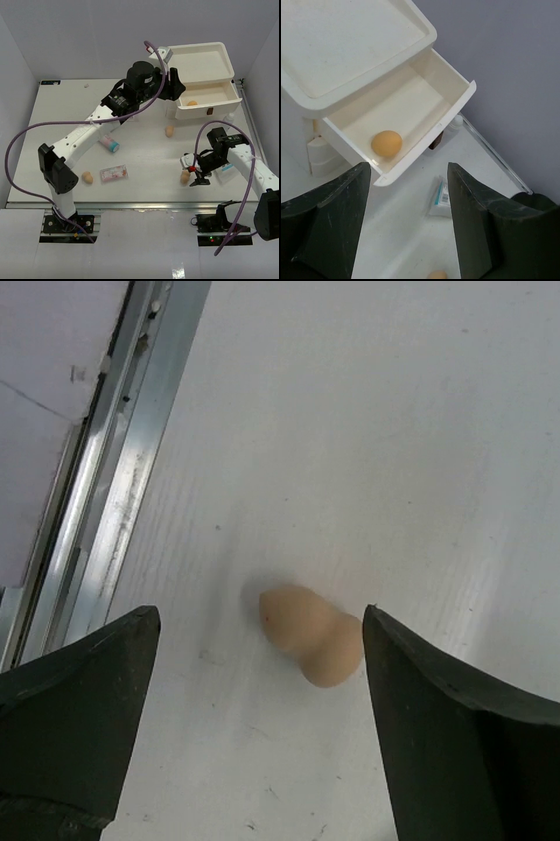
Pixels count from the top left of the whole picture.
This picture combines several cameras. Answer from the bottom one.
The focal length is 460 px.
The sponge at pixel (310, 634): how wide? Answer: 3.3 cm
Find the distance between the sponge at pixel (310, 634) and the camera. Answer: 21.0 cm
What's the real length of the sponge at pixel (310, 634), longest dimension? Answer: 5.4 cm
